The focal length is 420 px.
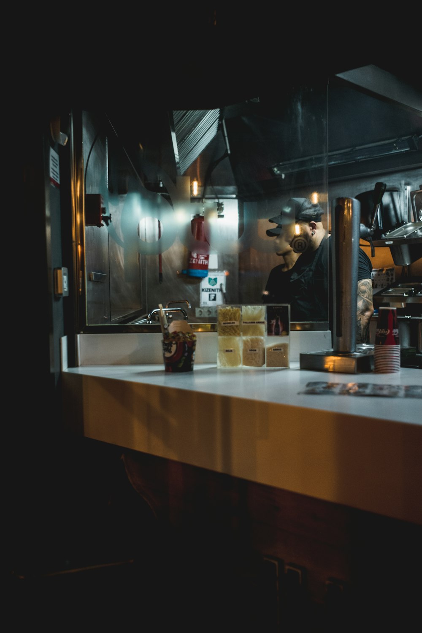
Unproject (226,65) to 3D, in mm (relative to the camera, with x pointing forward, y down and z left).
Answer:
(1301, -771, -49)

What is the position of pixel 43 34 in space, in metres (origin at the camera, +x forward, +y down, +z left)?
(1.26, -0.84, 0.50)

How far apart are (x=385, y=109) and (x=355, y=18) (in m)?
2.42

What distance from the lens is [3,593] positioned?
1.31m

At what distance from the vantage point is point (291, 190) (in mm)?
2184

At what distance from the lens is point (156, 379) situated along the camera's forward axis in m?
1.28

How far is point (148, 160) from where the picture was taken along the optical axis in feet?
7.54

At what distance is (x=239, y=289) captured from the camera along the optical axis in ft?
7.41

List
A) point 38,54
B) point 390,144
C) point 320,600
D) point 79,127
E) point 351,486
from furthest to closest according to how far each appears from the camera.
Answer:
point 390,144 → point 79,127 → point 38,54 → point 320,600 → point 351,486

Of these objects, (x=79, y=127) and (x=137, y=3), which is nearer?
(x=137, y=3)

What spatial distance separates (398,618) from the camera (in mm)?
950

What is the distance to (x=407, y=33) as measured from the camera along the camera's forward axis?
1.08 m

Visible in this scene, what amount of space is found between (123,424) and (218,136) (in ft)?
7.25

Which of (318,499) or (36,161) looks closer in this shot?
(318,499)

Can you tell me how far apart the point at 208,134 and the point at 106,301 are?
4.02 feet

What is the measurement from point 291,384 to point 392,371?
0.39 m

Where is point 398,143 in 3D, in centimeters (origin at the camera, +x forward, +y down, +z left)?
(357, -146, -158)

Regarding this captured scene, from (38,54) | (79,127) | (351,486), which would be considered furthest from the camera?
(79,127)

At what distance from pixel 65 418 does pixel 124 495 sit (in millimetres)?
376

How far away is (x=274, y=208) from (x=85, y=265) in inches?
41.3

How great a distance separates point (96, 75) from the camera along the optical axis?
130 centimetres

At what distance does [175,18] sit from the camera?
4.11ft

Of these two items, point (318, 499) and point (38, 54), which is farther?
point (38, 54)
